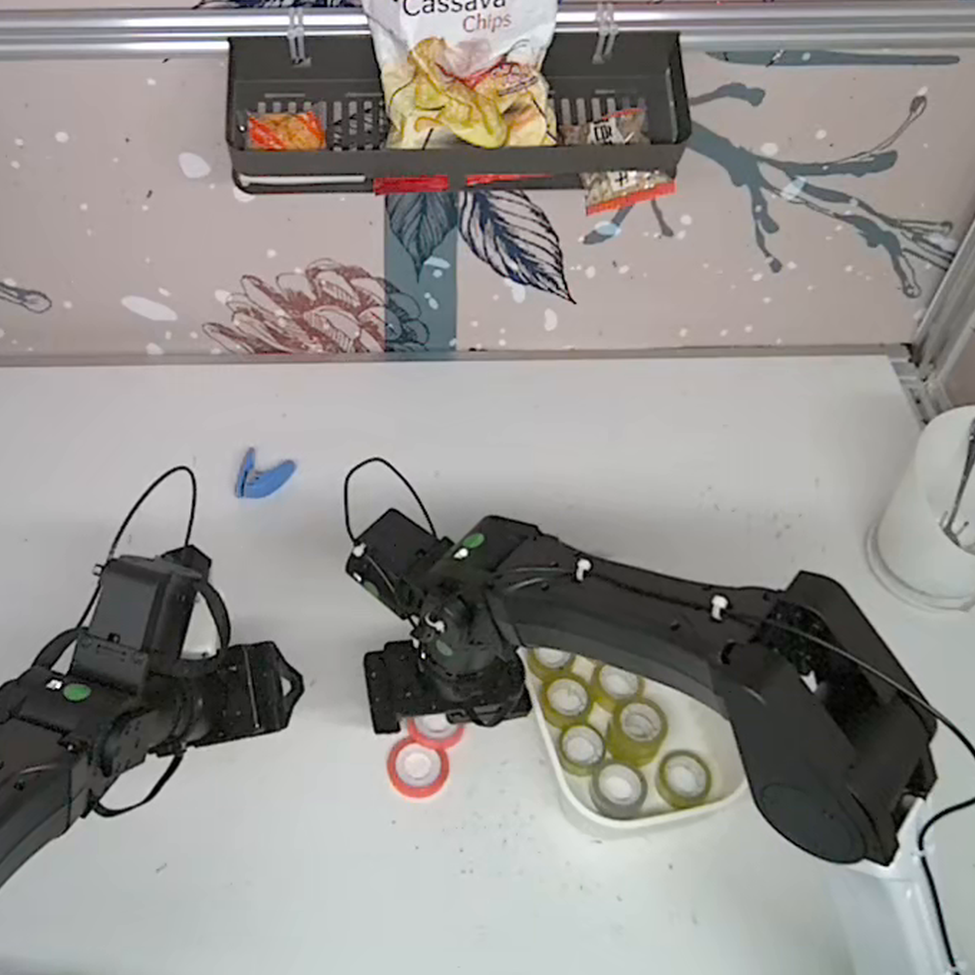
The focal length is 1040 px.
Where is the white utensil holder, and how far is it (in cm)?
(969, 501), 96.8 cm
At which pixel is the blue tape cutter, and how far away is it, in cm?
(254, 482), 109.4 cm
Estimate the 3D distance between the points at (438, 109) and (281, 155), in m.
0.143
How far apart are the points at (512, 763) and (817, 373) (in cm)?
62.4
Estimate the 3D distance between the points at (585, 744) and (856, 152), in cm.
68.3
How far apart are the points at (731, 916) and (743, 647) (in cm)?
40.7
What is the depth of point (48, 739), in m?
0.579
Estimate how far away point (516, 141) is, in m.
0.895
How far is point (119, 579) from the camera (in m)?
0.664
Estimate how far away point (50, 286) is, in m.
1.193
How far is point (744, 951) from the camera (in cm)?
83.0
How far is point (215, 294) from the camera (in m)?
1.221
